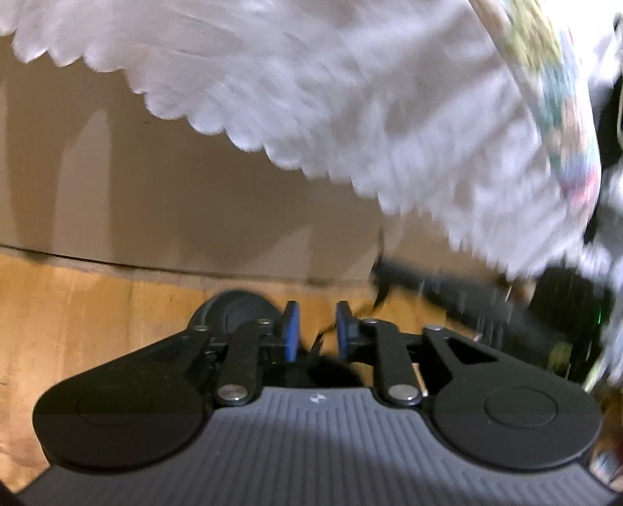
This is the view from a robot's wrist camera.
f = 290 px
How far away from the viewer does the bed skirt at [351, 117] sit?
21.6 centimetres
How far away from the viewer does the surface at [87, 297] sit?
23.6 centimetres
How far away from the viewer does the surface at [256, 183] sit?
27.2 centimetres
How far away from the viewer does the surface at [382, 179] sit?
29.5 centimetres
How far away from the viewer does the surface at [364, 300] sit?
48.1 centimetres
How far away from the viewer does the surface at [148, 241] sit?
27.6 centimetres
